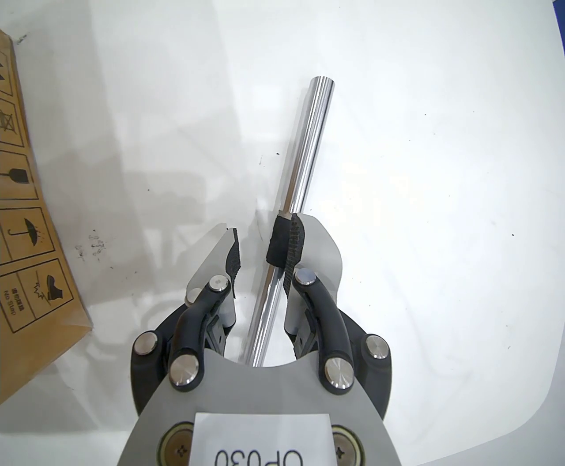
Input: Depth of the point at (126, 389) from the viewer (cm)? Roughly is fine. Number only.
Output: 16
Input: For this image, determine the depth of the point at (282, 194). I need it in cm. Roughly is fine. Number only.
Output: 15
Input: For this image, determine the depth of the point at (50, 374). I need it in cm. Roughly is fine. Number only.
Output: 16
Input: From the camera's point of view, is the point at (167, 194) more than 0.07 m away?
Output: Yes
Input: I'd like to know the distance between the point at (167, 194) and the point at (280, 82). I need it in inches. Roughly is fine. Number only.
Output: 4
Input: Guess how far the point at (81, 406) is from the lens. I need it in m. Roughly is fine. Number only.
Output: 0.16
